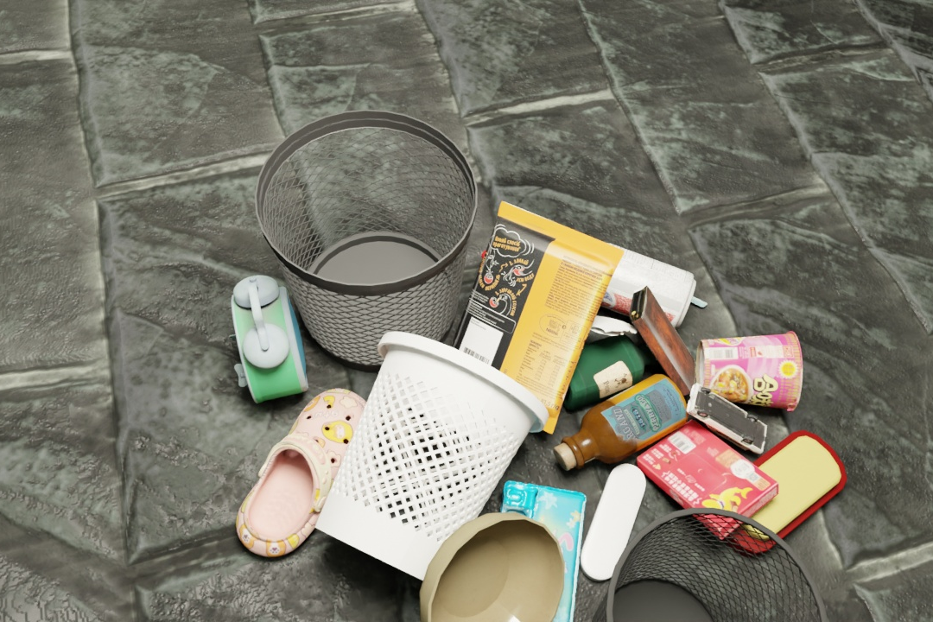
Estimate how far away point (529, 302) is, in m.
0.883
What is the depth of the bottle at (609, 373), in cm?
94.3
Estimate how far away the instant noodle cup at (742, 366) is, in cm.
94.8
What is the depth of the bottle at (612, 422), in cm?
90.3
